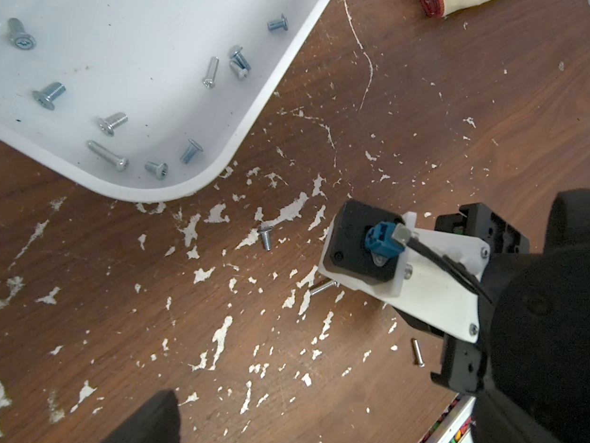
**Question:** how much do we shift the wrist sideways to center the fingers on the short round-headed screw seen at column 156, row 168
(1) left: 10.9 cm (2) right: 10.9 cm
**Answer:** (1) left: 10.9 cm

**Question:** What's the distance to the short round-headed screw seen at column 156, row 168 from the camera position?
(1) 13.5 cm (2) 20.8 cm
**Answer:** (2) 20.8 cm

**Question:** Identify whether the end effector should move up or down in the wrist image to point at the short round-headed screw seen at column 156, row 168.
(1) down (2) up
**Answer:** (2) up

